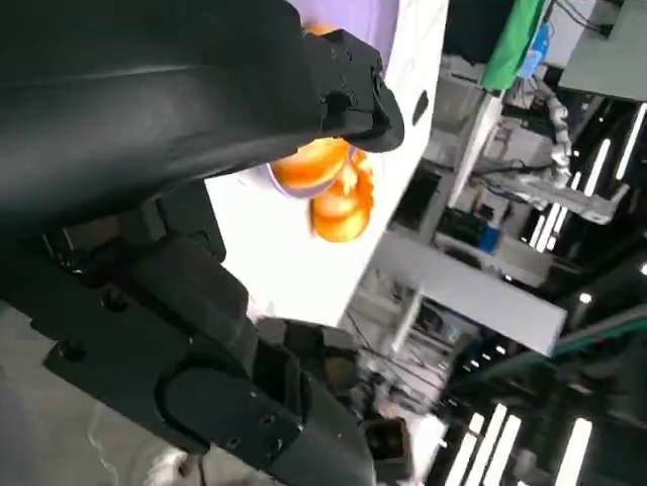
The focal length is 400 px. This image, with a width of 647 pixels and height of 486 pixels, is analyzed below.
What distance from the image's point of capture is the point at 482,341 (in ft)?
15.46

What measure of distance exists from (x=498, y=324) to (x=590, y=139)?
3.67 m

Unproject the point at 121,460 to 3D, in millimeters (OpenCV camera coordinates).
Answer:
(-806, 843, 1533)

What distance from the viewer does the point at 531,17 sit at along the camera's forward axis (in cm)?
76.4

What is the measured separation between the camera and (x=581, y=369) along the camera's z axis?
3.96 metres

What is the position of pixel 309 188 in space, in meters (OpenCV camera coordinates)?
(-0.014, -0.041, 0.297)

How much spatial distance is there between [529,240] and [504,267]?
0.45m

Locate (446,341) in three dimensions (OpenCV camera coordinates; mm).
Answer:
(1401, 1164, 4751)

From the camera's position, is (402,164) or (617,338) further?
(617,338)

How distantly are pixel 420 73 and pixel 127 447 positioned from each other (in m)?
1.69

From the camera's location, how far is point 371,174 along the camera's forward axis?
0.45 m

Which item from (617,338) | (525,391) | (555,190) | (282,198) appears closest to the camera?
(282,198)

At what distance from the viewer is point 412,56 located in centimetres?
51.0

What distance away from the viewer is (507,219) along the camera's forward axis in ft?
16.69

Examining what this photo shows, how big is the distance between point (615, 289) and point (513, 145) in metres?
2.10

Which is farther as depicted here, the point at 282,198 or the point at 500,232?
the point at 500,232

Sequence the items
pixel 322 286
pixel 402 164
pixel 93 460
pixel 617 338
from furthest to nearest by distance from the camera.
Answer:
pixel 617 338 > pixel 93 460 > pixel 402 164 > pixel 322 286

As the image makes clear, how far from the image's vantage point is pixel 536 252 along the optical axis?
4.96 metres

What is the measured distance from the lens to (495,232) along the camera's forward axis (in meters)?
5.11

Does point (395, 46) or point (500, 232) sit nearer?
point (395, 46)

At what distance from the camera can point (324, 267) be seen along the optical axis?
51.9 centimetres

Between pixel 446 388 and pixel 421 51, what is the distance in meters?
4.83

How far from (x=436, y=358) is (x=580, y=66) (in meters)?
4.13
